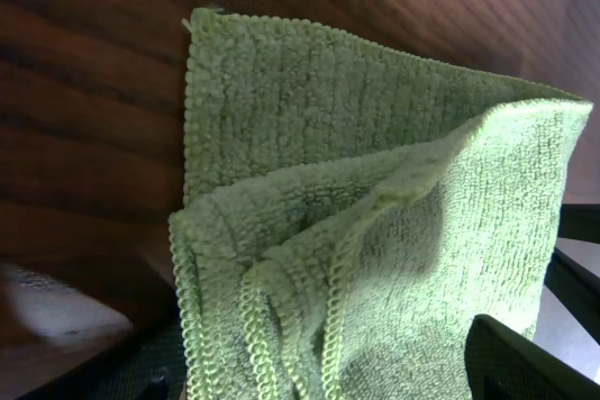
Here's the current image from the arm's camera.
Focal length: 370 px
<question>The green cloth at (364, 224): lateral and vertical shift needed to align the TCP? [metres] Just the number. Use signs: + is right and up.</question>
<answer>[+0.011, +0.029]</answer>
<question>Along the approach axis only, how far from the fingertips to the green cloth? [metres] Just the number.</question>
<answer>0.006</answer>
